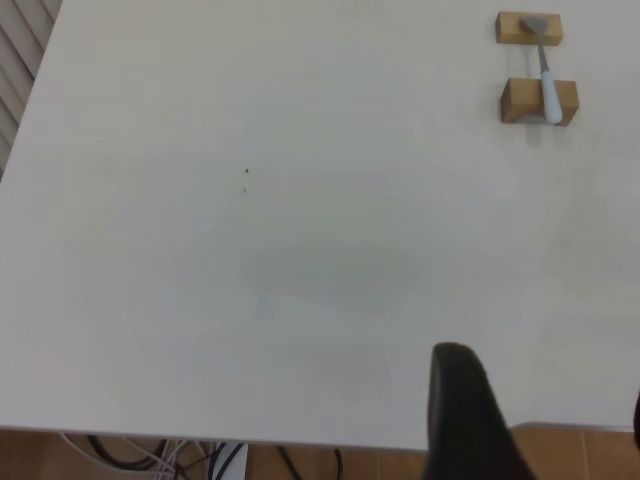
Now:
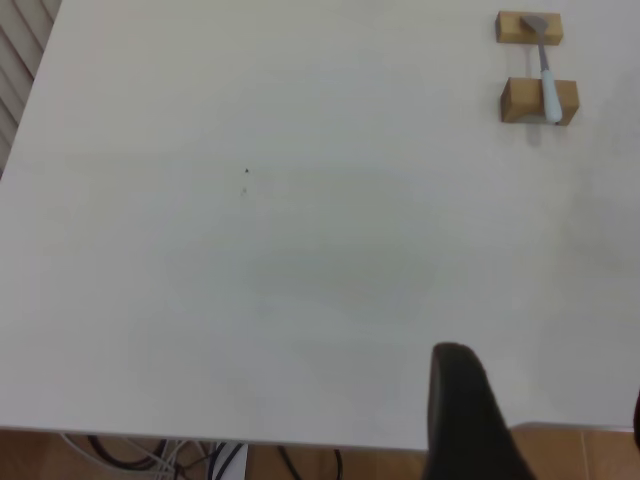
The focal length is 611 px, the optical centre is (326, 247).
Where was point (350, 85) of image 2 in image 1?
[350, 85]
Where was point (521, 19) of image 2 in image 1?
[520, 20]
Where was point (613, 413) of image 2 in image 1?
[613, 413]
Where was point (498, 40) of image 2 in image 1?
[498, 41]
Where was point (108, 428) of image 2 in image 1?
[107, 427]
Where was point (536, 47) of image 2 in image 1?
[536, 48]
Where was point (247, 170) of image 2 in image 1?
[247, 170]
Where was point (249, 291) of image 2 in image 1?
[248, 291]
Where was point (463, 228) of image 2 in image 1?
[462, 228]
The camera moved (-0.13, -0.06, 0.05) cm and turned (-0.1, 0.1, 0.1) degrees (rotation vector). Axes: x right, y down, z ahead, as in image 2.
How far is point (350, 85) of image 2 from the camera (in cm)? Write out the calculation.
In image 1: (350, 85)
Lens distortion: small
With the camera's turn undone = (350, 85) rotated by (0.1, -0.1, -0.1) degrees = (349, 84)
Shift in x = 349 - 350 = -1 px, too small to triangulate
Estimated depth ~ 60.2 cm
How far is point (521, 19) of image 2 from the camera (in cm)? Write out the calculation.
In image 1: (520, 20)
Lens distortion: small
With the camera's turn undone = (520, 20) rotated by (0.1, -0.1, -0.1) degrees = (519, 19)
Shift in x = 519 - 521 = -2 px, too small to triangulate
Estimated depth ~ 61.7 cm
